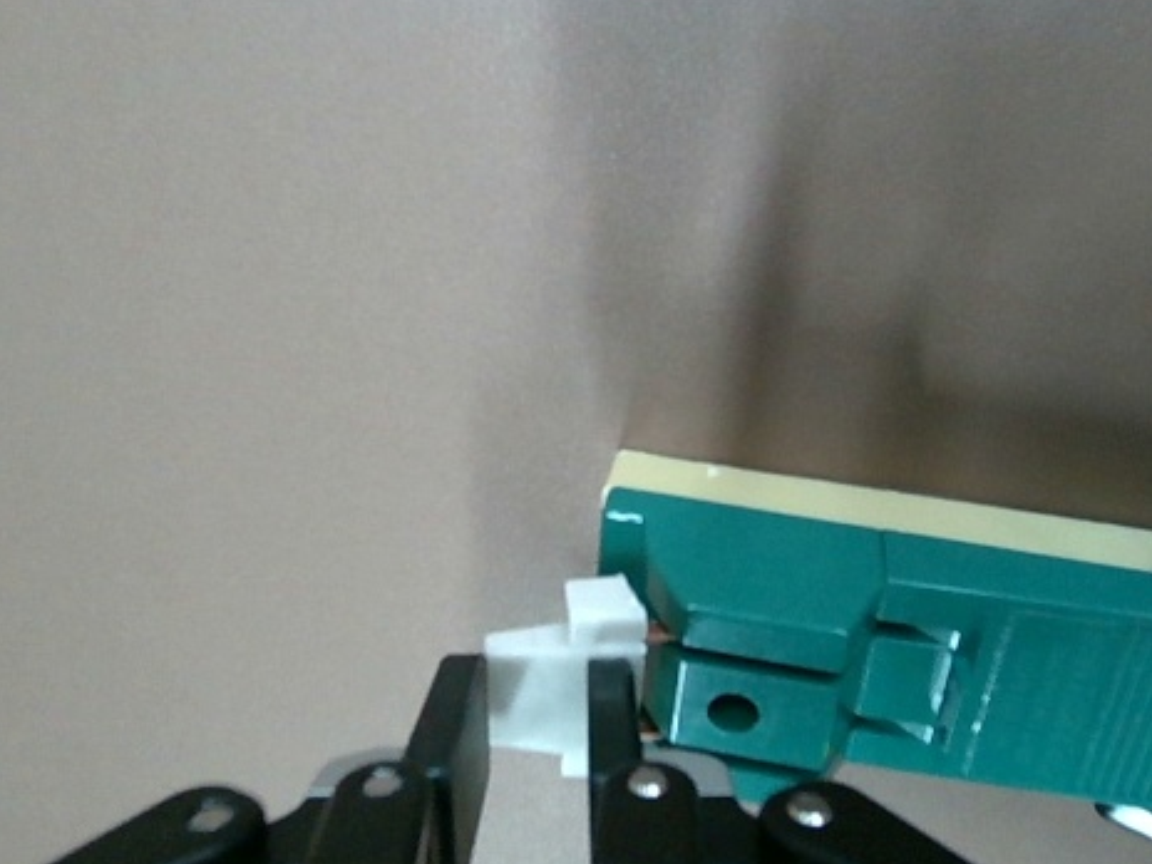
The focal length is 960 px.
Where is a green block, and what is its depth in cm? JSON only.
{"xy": [832, 639], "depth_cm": 15.0}
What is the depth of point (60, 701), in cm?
25.3
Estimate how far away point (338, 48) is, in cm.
17.6
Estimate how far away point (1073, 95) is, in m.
0.156
